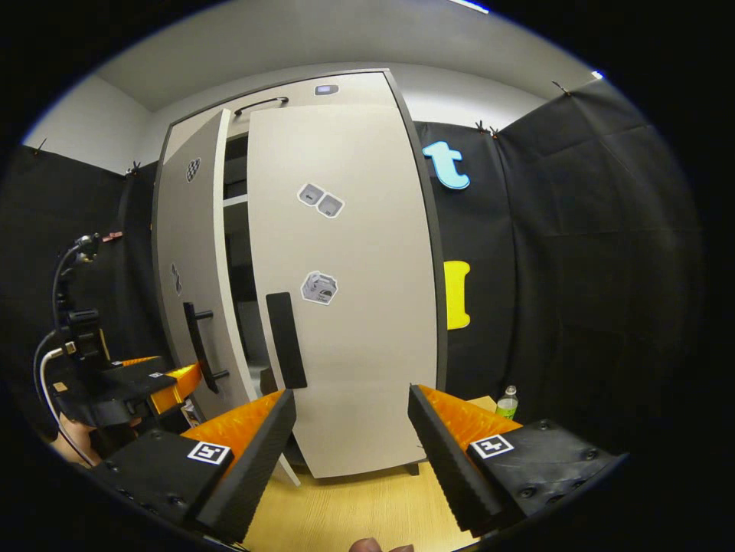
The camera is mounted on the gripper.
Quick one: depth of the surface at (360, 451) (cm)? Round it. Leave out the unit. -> 36
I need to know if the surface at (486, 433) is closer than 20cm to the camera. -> yes
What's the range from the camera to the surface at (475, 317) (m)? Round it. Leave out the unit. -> 1.05
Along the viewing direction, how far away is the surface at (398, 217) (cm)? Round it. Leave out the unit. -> 36
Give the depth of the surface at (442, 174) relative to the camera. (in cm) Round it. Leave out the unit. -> 98
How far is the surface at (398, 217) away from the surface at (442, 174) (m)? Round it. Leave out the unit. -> 0.80
